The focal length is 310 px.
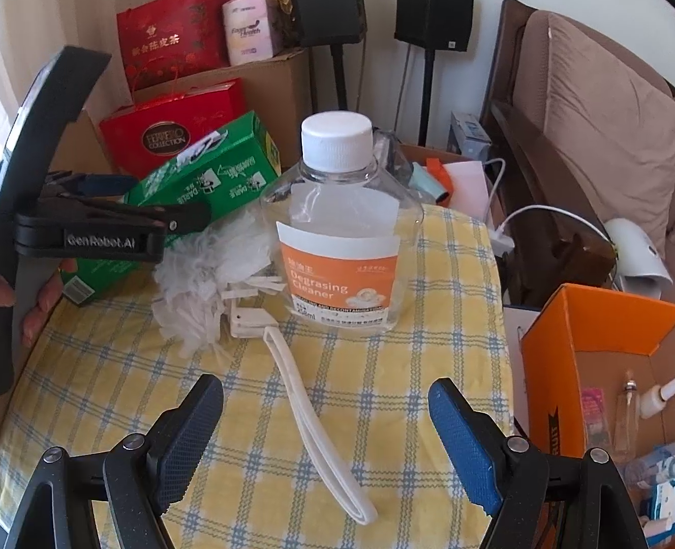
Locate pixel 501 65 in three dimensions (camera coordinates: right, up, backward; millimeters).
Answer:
(475, 608, -660)

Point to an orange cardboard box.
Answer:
(599,404)

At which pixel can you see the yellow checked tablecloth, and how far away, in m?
(386, 364), 0.191 m

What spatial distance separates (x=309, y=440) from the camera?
0.155 metres

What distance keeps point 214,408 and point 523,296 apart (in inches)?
18.09

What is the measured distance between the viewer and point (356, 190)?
126mm

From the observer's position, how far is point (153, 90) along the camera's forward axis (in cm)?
50.9

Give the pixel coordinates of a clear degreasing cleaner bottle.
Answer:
[342,231]

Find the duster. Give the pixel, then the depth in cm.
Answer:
(213, 272), 18.0 cm

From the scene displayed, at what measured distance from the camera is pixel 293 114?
1.967ft

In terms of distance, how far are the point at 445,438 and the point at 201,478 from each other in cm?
14.0

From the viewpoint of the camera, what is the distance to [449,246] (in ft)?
0.855

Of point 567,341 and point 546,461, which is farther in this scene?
point 567,341

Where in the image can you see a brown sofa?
(614,135)

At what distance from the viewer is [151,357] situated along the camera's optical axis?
19.4 centimetres

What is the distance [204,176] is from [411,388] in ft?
0.593

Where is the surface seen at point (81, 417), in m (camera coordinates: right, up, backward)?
(-0.191, -0.104, -0.156)

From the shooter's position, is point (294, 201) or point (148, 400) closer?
point (294, 201)

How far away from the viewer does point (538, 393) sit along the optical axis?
224mm

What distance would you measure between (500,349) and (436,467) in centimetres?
9.3

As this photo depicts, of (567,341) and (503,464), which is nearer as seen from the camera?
(503,464)

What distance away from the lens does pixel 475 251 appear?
0.843ft
